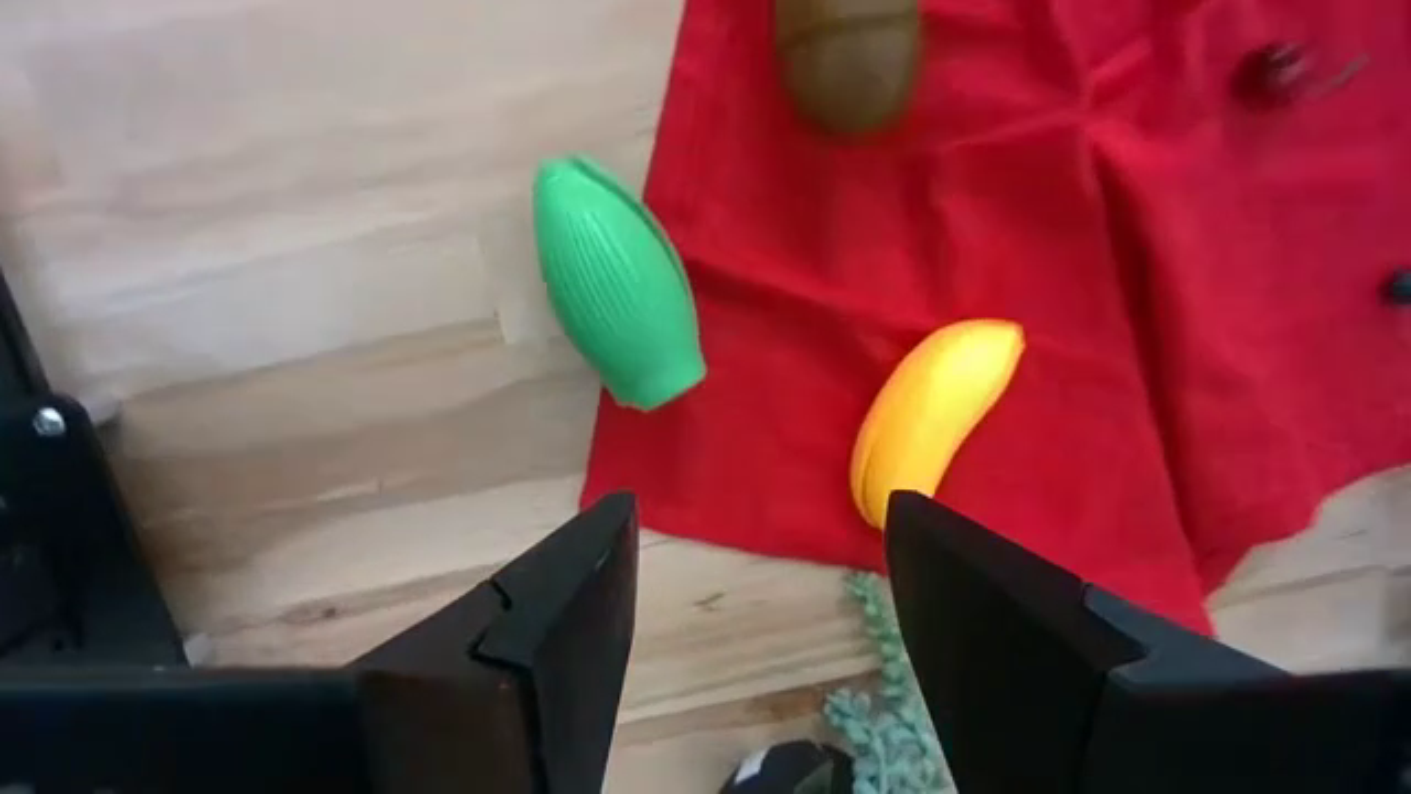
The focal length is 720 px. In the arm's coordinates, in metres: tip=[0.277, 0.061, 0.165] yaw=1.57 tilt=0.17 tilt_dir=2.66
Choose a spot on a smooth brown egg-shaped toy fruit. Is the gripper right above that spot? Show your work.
Smooth brown egg-shaped toy fruit: pixel (845, 40)
Going straight down, the gripper lands at: (708, 376)
Offset right in the picture ≈ 0.043 m
Offset up in the picture ≈ 0.107 m
Picture right, in the arm's axes = (cos(yaw), sin(yaw)) = (cos(1.57), sin(1.57)) = (0.001, 1.000)
Picture up, in the arm's axes = (-sin(yaw), cos(yaw)) = (-1.000, 0.001)
Move = offset right × picture right + offset up × picture up = 0.043 × (0.001, 1.000) + 0.107 × (-1.000, 0.001) = (-0.107, 0.043) m
Target = tip + move = (0.277, 0.061) + (-0.107, 0.043) = (0.170, 0.104) m
Distance to move = √((-0.107)² + 0.043²) = 0.115 m
Lined up (within 0.02 m)? 0.115 ≥ 0.02, so no
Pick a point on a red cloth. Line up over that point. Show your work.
Red cloth: pixel (1114, 208)
Going straight down, the gripper lands at: (708, 376)
Offset right in the picture ≈ 0.158 m
Offset up in the picture ≈ 0.059 m
Picture right, in the arm's axes = (cos(yaw), sin(yaw)) = (cos(1.57), sin(1.57)) = (0.001, 1.000)
Picture up, in the arm's axes = (-sin(yaw), cos(yaw)) = (-1.000, 0.001)
Move = offset right × picture right + offset up × picture up = 0.158 × (0.001, 1.000) + 0.059 × (-1.000, 0.001) = (-0.059, 0.158) m
Target = tip + move = (0.277, 0.061) + (-0.059, 0.158) = (0.218, 0.219) m
Distance to move = √((-0.059)² + 0.158²) = 0.169 m
Lined up already (within 0.02 m)? 0.169 ≥ 0.02, so no
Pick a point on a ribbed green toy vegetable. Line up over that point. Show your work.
Ribbed green toy vegetable: pixel (614, 274)
Going straight down, the gripper lands at: (708, 376)
Offset right in the picture ≈ -0.032 m
Offset up in the picture ≈ 0.036 m
Picture right, in the arm's axes = (cos(yaw), sin(yaw)) = (cos(1.57), sin(1.57)) = (0.001, 1.000)
Picture up, in the arm's axes = (-sin(yaw), cos(yaw)) = (-1.000, 0.001)
Move = offset right × picture right + offset up × picture up = -0.032 × (0.001, 1.000) + 0.036 × (-1.000, 0.001) = (-0.036, -0.032) m
Target = tip + move = (0.277, 0.061) + (-0.036, -0.032) = (0.241, 0.029) m
Distance to move = √((-0.036)² + (-0.032)²) = 0.048 m
Lined up already (within 0.02 m)? 0.048 ≥ 0.02, so no
